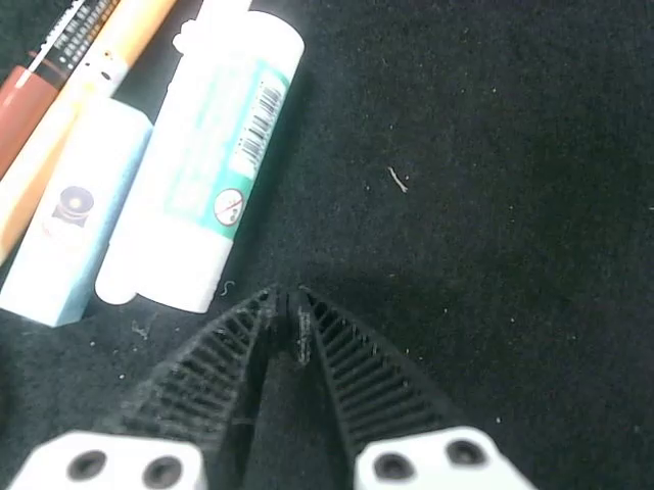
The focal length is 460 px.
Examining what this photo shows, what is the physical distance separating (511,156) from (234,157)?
0.090 m

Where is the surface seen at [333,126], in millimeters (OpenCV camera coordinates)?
(4, -36, 148)

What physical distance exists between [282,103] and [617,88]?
115 mm

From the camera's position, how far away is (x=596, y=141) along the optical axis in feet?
0.512

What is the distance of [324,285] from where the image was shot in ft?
0.474

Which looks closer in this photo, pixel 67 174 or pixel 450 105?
pixel 67 174

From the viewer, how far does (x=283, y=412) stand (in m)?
0.141

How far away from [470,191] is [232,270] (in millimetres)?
80

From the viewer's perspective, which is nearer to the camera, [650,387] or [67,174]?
[67,174]

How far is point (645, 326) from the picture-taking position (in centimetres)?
15.3

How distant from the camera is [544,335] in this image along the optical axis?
0.492 ft

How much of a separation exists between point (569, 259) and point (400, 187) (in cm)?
6.1

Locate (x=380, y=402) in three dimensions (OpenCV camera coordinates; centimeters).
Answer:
(1.1, 3.2, 8.9)

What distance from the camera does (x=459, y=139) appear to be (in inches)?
5.98

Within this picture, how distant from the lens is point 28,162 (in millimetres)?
126

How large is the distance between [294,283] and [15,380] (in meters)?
0.084

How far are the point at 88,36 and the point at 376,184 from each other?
9.6 centimetres

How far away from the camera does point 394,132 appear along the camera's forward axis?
150 millimetres

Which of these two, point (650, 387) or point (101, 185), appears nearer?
point (101, 185)

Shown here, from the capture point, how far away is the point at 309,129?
14.7 cm

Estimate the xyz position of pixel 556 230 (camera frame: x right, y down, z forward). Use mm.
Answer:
(77, -3, 153)
